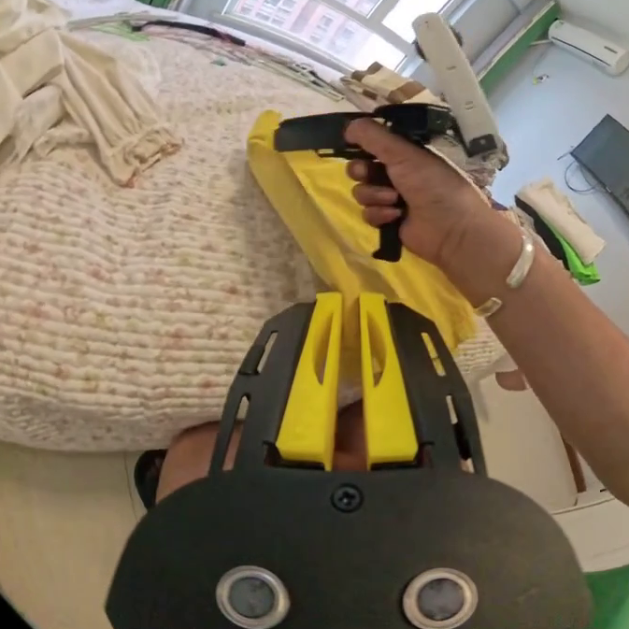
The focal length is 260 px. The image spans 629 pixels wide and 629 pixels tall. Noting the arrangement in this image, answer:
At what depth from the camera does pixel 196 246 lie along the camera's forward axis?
8.68 inches

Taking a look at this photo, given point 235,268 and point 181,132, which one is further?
point 181,132

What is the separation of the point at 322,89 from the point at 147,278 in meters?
1.005

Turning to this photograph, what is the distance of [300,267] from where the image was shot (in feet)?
0.876

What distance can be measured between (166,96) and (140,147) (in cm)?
24.5

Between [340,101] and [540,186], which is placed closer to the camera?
[540,186]

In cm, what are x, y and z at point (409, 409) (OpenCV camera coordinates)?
(2.7, 2.8, 7.0)

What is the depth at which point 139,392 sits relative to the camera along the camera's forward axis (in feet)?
0.567

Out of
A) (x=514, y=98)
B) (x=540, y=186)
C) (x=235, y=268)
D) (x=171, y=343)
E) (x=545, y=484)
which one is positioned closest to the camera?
(x=171, y=343)

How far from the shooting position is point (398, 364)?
0.273 ft

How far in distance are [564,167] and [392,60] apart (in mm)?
2048

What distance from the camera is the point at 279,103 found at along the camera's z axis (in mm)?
525

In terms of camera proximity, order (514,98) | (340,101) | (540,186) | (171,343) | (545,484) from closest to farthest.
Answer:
(171,343), (540,186), (340,101), (545,484), (514,98)

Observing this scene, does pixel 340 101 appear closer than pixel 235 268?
No

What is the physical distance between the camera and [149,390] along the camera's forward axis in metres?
0.175

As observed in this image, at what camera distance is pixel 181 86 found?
0.380 meters

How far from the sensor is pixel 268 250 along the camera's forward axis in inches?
10.23

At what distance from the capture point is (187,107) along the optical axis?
12.40 inches

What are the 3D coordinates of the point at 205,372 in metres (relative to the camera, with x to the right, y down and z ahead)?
(-0.086, 0.045, 0.198)

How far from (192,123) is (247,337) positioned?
351mm

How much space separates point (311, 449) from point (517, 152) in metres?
2.964

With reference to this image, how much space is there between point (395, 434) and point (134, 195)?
299 millimetres

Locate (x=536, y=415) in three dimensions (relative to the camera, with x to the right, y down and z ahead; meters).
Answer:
(1.654, 0.831, 1.480)
